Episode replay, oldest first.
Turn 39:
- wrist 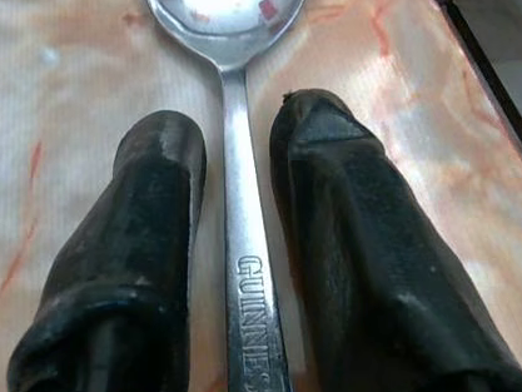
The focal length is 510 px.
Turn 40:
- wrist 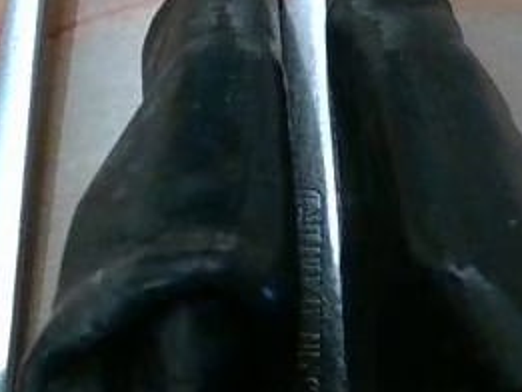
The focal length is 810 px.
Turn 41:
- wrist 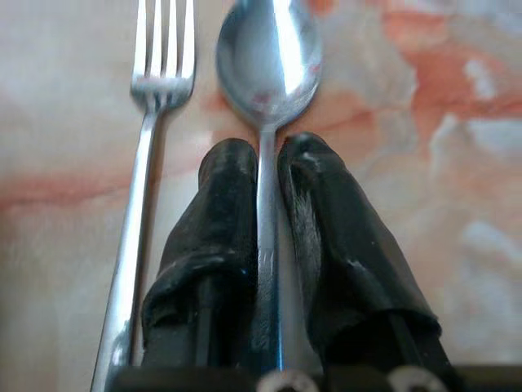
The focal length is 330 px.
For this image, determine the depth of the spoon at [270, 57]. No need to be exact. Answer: Approximately 127 mm
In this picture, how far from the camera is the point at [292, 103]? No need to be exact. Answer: Approximately 127 mm
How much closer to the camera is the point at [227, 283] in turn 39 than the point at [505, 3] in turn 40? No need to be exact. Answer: 21 mm
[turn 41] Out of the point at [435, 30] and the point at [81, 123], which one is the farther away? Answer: The point at [435, 30]
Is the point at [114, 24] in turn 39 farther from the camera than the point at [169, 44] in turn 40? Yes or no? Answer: Yes
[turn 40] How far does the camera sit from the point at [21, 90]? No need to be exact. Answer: Approximately 105 mm
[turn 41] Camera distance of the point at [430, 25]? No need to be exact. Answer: Approximately 166 mm
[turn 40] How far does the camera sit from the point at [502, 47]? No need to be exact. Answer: Approximately 111 mm
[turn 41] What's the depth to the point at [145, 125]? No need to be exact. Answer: Approximately 114 mm
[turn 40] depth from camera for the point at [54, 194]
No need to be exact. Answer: Approximately 100 mm
